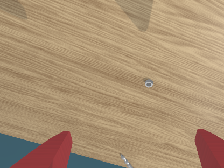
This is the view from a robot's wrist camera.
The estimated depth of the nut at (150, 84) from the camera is 0.237 m.
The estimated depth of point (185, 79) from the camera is 0.221 m.
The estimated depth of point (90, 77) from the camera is 0.252 m.
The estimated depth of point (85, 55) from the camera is 0.226 m.
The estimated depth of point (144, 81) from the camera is 0.237 m.
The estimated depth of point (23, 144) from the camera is 0.631 m.
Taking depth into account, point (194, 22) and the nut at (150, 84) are 0.095 m apart.
